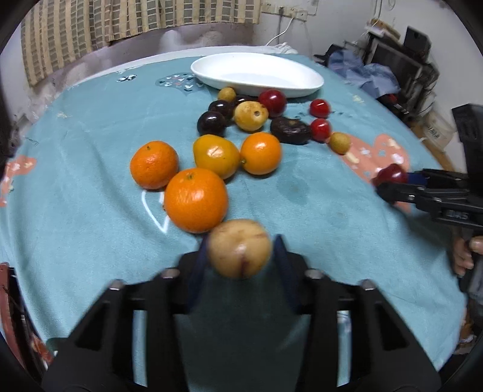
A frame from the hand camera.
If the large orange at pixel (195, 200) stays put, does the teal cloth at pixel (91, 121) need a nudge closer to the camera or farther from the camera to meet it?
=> Closer
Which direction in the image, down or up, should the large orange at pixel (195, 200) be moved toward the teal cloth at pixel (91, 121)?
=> Up
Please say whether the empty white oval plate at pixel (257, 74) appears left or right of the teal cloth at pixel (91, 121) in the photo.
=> Right
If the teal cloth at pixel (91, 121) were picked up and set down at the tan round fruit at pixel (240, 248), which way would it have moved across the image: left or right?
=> Right
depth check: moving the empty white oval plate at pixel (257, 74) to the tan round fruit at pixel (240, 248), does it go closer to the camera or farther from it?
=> Closer
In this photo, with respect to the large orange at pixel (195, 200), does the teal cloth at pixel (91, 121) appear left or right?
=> Left
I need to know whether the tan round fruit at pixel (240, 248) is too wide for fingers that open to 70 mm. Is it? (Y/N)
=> N
